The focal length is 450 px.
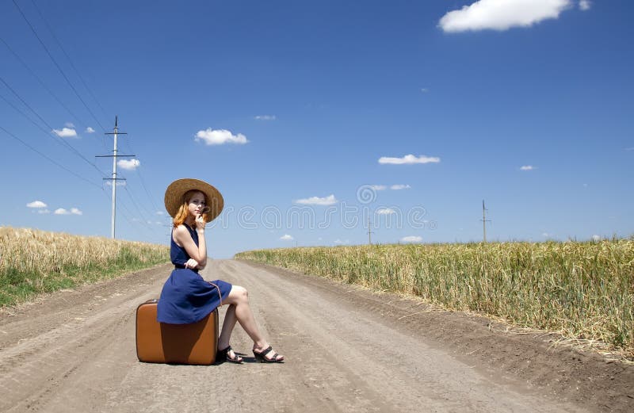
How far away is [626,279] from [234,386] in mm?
5884

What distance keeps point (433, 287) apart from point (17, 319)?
28.9ft

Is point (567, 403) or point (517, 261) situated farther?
point (517, 261)

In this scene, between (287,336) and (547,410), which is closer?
(547,410)

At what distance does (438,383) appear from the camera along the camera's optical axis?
471 centimetres

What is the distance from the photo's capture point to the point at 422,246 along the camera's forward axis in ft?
52.9

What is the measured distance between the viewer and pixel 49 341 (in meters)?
6.39

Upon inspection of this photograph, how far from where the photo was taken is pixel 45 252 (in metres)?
16.7

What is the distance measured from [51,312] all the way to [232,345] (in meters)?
5.47

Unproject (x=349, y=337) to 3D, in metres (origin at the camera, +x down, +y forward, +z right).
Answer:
(2.05, 7.02, 0.52)

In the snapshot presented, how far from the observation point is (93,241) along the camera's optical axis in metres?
25.9

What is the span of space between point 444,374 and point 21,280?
553 inches

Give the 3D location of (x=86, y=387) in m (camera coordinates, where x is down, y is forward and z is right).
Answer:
(1.74, 4.32, -2.22)

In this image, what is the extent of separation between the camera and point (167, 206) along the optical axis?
5.70 m

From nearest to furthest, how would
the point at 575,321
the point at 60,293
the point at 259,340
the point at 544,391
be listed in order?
the point at 544,391 < the point at 259,340 < the point at 575,321 < the point at 60,293

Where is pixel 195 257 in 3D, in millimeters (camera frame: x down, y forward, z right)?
(580, 5129, -1392)

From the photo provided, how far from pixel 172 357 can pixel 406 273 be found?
27.5 feet

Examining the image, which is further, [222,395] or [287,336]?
[287,336]

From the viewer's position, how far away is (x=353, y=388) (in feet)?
14.4

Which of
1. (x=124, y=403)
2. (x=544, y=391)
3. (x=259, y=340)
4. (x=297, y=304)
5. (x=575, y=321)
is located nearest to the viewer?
(x=124, y=403)

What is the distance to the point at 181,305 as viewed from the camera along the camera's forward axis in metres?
5.01

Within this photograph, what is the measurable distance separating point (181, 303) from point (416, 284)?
7802 millimetres

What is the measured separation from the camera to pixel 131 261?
31.1 metres
